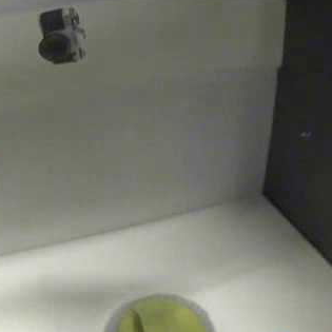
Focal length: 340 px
The distance between the lens and the spot at (x=133, y=216) is 33 centimeters.
The camera depth at the spot at (x=186, y=271) is 28 centimeters.
Of the two, the cabinet at pixel (x=106, y=151) and the spot at (x=147, y=321), the farther is the cabinet at pixel (x=106, y=151).
The spot at (x=303, y=254) and the cabinet at pixel (x=106, y=151) sit about 21 centimeters from each other.
The spot at (x=184, y=48) has a depth from the camera of 26 centimeters.
The spot at (x=186, y=271) lies at a distance from the spot at (x=136, y=24) of about 23 centimeters.
Measured in 3D, the distance from the spot at (x=147, y=321) to the spot at (x=133, y=216) is 15 centimeters.
The direct distance between the spot at (x=184, y=48) and the spot at (x=188, y=158) works out to 12 centimeters.
